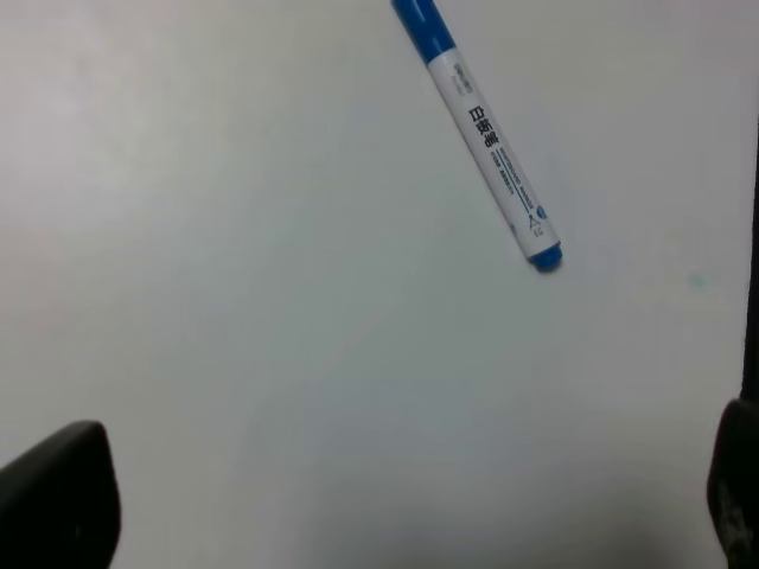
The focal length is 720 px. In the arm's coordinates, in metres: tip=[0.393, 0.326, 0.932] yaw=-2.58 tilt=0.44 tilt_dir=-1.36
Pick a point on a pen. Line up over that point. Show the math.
Pen: at (515, 196)
Spot straight below the gripper: (322, 360)
Error right in the picture ≈ 0.082 m
Error up in the picture ≈ 0.072 m
Picture right, in the arm's axes = (cos(yaw), sin(yaw)) = (cos(-2.58), sin(-2.58)) = (-0.846, -0.533)
Picture up, in the arm's axes = (-sin(yaw), cos(yaw)) = (0.533, -0.846)
Move = error right · picture right + error up · picture up = 0.082 · (-0.846, -0.533) + 0.072 · (0.533, -0.846) = (-0.031, -0.105) m
Target = tip + move = (0.393, 0.326) + (-0.031, -0.105) = (0.362, 0.221) m
Distance to move = √((-0.031)² + (-0.105)²) = 0.109 m
Lined up before the move (within 0.02 m)? 0.109 ≥ 0.02, so no
